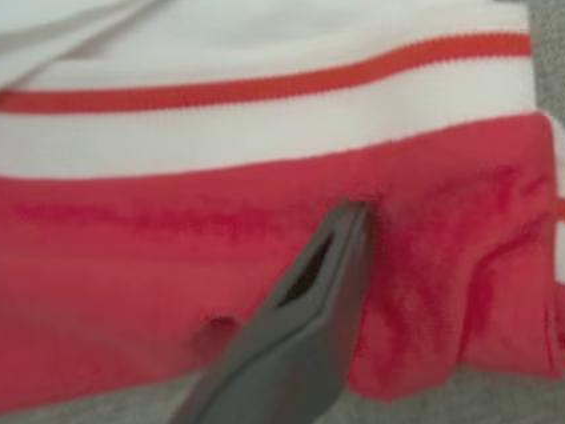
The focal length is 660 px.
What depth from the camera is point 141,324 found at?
105 mm

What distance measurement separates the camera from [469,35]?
89 millimetres

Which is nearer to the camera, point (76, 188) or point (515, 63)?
point (515, 63)

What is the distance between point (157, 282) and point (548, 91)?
6.7cm

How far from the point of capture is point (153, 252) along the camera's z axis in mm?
108

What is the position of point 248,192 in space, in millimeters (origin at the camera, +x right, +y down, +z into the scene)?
(-5, -3, 104)

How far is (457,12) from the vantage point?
0.089 meters

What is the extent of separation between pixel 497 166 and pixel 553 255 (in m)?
0.015

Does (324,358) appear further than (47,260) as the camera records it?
No

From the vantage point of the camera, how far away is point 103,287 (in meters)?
0.107

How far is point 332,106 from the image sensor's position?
100 mm

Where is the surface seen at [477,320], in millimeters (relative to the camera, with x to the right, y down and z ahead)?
(27, 16, 92)

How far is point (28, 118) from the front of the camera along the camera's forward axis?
0.113 metres

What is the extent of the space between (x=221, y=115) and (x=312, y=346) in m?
0.040

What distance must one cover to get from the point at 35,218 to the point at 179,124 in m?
0.026

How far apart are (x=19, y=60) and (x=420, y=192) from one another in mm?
62

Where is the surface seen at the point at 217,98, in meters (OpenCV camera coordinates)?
(-0.009, -0.017, 0.105)

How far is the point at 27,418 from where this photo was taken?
117mm

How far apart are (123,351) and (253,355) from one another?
0.037m

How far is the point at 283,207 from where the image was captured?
10.3 centimetres

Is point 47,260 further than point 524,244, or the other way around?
point 47,260
